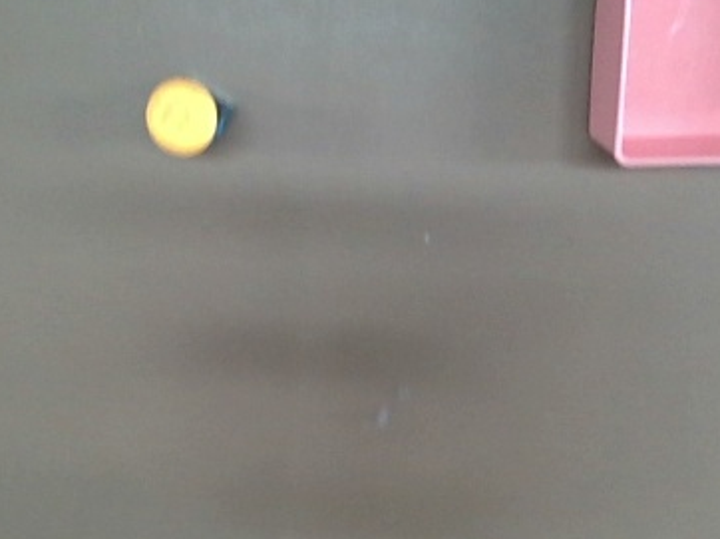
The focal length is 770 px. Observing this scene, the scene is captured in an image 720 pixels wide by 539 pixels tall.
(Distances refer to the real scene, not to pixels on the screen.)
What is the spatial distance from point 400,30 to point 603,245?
19.9cm

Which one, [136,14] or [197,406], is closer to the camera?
[136,14]

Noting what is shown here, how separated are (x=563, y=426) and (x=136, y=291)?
32.1cm

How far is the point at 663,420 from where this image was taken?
566 mm

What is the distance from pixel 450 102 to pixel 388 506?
0.972ft

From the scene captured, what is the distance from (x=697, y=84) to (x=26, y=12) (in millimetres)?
429

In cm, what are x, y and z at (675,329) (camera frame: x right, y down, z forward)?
(22.2, 4.2, 54.9)

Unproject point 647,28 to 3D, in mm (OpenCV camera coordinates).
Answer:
(182, -152, 496)

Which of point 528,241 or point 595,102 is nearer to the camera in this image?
point 595,102

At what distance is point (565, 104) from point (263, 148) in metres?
0.20

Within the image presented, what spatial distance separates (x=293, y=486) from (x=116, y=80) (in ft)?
1.02

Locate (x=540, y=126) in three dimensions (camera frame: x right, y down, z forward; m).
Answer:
(0.117, -0.094, 0.510)

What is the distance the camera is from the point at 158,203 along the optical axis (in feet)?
1.67

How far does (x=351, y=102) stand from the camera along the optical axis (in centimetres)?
50.1

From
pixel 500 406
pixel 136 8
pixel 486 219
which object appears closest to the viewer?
pixel 136 8

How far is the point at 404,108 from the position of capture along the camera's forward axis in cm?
50.3

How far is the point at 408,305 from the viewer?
53.6 cm

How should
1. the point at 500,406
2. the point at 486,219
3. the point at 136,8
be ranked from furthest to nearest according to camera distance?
the point at 500,406 → the point at 486,219 → the point at 136,8

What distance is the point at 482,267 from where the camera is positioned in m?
0.53

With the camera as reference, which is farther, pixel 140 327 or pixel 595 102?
pixel 140 327

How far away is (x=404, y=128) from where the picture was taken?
1.661 feet

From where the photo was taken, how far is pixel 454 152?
0.51 m

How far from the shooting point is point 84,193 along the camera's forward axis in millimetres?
506
